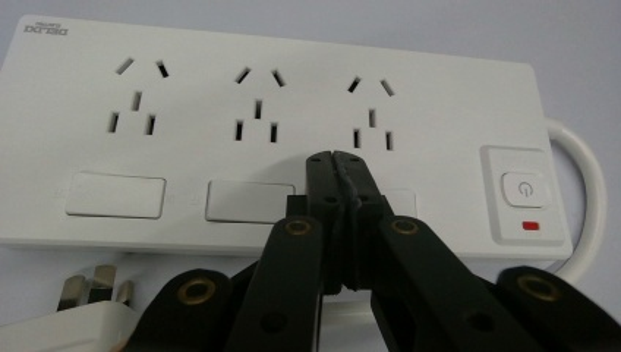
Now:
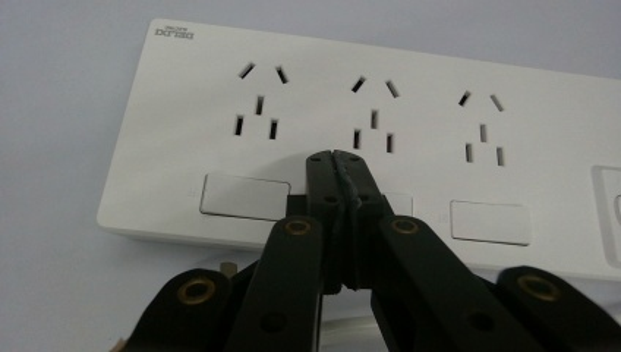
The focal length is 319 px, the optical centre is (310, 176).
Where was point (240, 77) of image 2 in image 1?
[118, 73]
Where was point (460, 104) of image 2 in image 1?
[350, 91]
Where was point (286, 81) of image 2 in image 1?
[167, 75]
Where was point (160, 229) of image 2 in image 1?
[20, 235]
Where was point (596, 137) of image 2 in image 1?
[486, 117]
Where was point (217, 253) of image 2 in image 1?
[106, 257]
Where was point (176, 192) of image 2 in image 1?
[40, 195]
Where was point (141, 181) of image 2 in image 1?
[0, 185]
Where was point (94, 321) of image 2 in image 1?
out of view
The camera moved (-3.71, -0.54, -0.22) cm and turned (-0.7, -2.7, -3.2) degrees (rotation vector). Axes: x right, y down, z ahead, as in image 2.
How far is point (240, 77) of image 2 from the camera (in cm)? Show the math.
Match in image 1: (118, 73)
Lens distortion: small
Without the rotation = (118, 73) rotated by (0.7, 2.7, 3.2) degrees = (143, 62)
Disparity in x = 143 - 240 = -97 px
Pixels from centre = 143 - 310 = -167 px
Depth = (focal length * move right - pixels from centre * move ahead) / disparity = (319 * (-3.71) - (-167) * (-0.22)) / (-97) = (-1183.49 - 36.74) / (-97) = -1220.23 / (-97) = 12.6 cm
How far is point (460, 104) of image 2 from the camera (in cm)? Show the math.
Match in image 1: (350, 91)
Lens distortion: small
Without the rotation = (350, 91) rotated by (0.7, 2.7, 3.2) degrees = (370, 89)
Disparity in x = 370 - 460 = -90 px
Pixels from centre = 370 - 310 = 60 px
Depth = (focal length * move right - pixels from centre * move ahead) / disparity = (319 * (-3.71) - 60 * (-0.22)) / (-90) = (-1183.49 - (-13.2)) / (-90) = -1170.29 / (-90) = 13.0 cm
